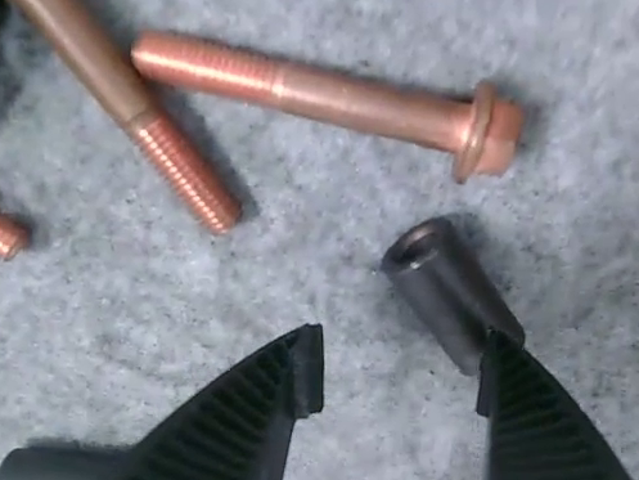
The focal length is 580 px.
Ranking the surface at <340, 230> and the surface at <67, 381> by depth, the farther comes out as the surface at <67, 381>.
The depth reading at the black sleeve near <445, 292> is 0.120 m.
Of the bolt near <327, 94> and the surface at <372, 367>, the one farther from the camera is the surface at <372, 367>.
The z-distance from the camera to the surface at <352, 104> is 0.112 m.
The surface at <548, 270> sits 0.134 m from the camera.
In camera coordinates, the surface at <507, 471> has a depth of 0.083 m.
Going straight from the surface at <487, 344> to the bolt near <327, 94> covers 0.063 m.
